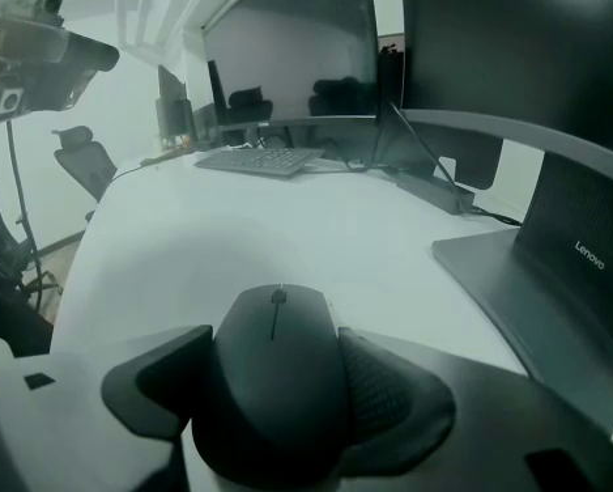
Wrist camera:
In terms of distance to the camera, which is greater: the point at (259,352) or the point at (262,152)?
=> The point at (262,152)
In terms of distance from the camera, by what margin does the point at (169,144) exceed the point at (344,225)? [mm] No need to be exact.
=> 1111mm
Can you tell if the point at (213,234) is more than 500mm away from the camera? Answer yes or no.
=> No
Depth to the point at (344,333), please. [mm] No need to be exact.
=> 94mm
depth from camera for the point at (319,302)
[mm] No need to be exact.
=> 117mm
